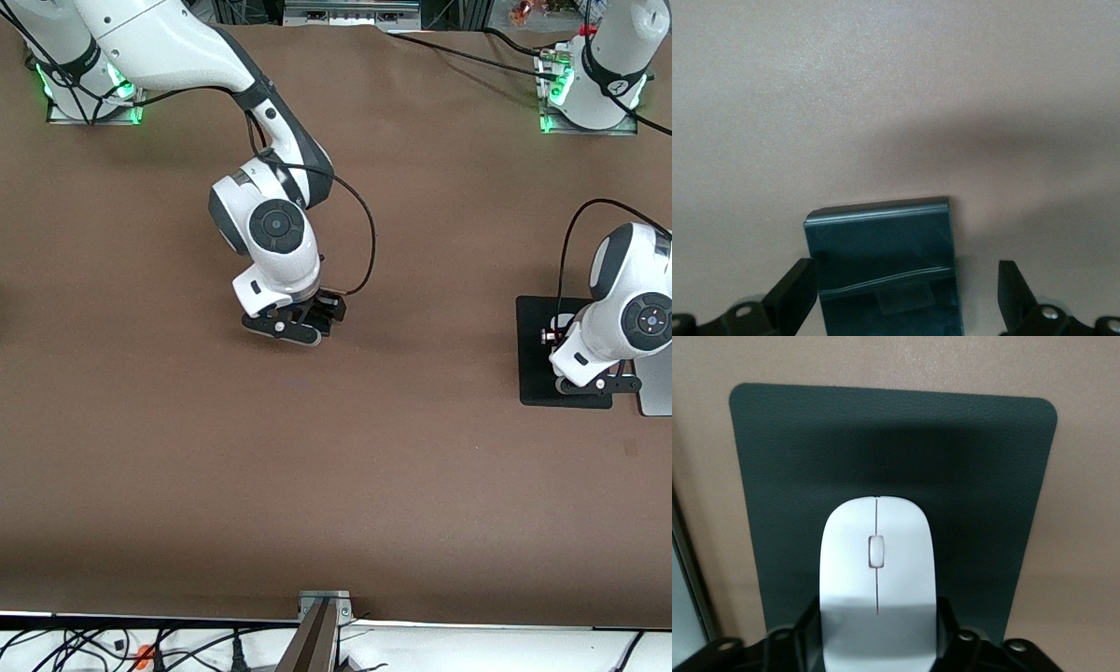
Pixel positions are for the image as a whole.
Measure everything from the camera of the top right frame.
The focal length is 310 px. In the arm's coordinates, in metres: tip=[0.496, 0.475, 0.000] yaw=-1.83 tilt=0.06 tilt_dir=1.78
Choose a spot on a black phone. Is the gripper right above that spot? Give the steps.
Black phone: pixel (884, 259)
Going straight down, the gripper lands at: (909, 267)
Offset right in the image ≈ -0.011 m
Offset up in the image ≈ 0.011 m
Image right, in the arm's axes = (cos(yaw), sin(yaw)) = (cos(-1.83), sin(-1.83)) = (-0.256, -0.967)
Image up, in the arm's axes = (-sin(yaw), cos(yaw)) = (0.967, -0.256)
Move = offset right × image right + offset up × image up = -0.011 × (-0.256, -0.967) + 0.011 × (0.967, -0.256) = (0.013, 0.008) m
Target = tip + move = (0.496, 0.475) + (0.013, 0.008) = (0.509, 0.483) m
Distance to move = √(0.013² + 0.008²) = 0.015 m
Lined up (within 0.02 m)? 0.015 < 0.02, so yes
